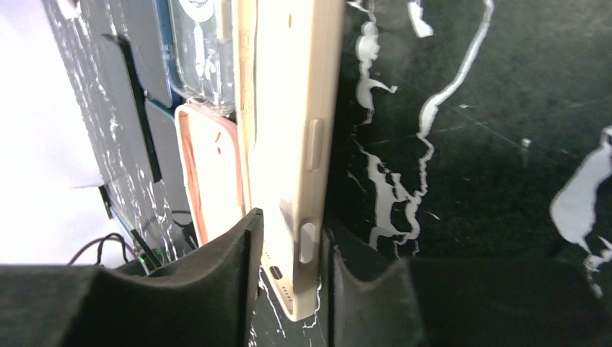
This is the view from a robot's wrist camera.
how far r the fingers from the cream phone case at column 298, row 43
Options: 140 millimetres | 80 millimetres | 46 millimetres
80 millimetres
